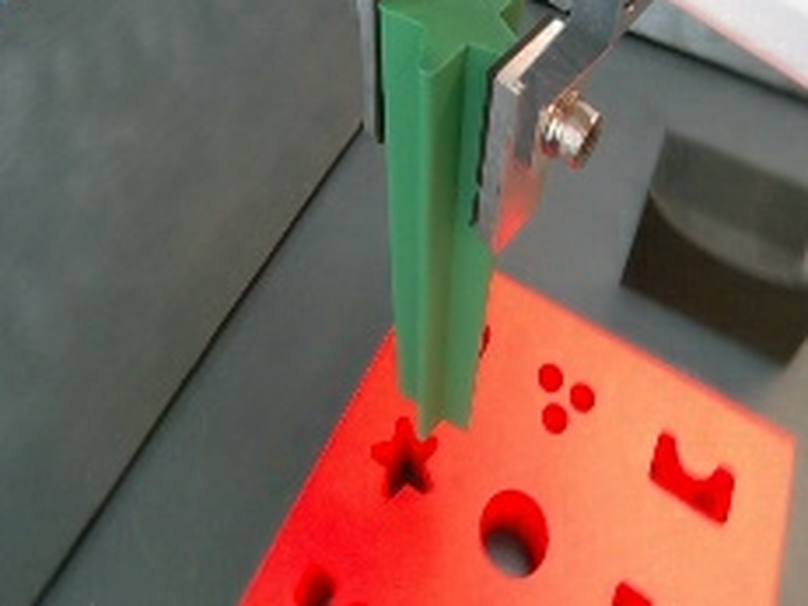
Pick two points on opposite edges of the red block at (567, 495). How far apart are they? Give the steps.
Physical span ~ 26.3 cm
Opposite edges: (302, 495), (788, 495)
Apparent span = 788 - 302 = 486 px
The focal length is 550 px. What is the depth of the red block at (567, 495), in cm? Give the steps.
Distance from the camera = focal length * physical span / apparent span = 550 * 26.3 / 486 = 29.8 cm
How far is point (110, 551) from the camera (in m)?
0.341
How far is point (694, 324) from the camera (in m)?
0.399
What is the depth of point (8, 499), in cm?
31.5
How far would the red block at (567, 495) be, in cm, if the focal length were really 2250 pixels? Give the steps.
Distance from the camera = focal length * physical span / apparent span = 2250 * 26.3 / 486 = 121.8 cm
